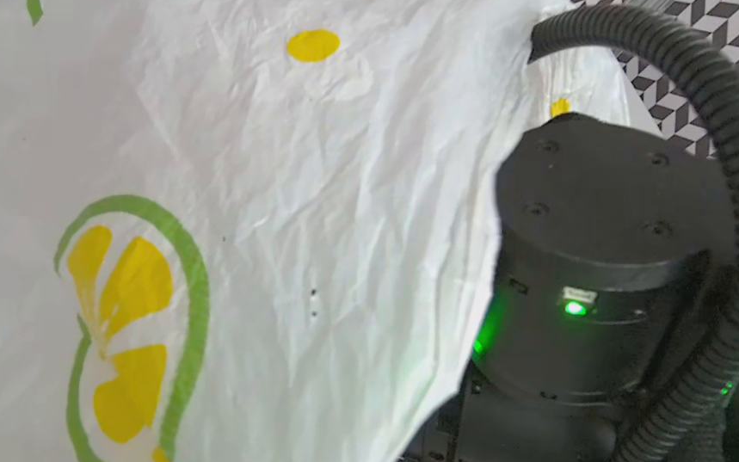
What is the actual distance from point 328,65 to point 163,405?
0.247ft

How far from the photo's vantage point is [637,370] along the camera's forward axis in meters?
0.170

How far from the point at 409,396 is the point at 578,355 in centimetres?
8.4

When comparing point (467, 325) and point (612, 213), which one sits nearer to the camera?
point (467, 325)

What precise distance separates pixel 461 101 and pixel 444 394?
2.29 inches

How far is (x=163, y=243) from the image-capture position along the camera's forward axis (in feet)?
0.356

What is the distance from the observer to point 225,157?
4.55 inches

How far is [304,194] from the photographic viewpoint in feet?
0.363

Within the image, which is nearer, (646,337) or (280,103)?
(280,103)

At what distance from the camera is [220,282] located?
105 millimetres

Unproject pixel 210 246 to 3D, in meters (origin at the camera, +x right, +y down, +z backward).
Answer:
(-0.031, 0.003, -0.108)

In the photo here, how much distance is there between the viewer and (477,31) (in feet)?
0.472

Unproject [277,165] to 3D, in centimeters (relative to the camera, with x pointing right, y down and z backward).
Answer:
(-1.9, -1.2, -11.4)

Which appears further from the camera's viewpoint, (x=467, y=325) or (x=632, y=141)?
(x=632, y=141)

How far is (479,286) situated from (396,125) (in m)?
0.034

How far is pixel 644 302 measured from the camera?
0.504ft

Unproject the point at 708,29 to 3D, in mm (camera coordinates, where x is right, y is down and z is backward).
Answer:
(410, -238, -834)

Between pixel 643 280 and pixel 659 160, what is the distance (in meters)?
0.036

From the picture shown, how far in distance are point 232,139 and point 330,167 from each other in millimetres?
22

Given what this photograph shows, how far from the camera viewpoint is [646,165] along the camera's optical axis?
164mm

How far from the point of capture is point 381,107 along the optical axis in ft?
0.402

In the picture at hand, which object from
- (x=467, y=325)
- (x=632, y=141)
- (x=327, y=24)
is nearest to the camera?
(x=467, y=325)

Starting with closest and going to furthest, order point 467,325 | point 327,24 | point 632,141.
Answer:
point 467,325 < point 327,24 < point 632,141
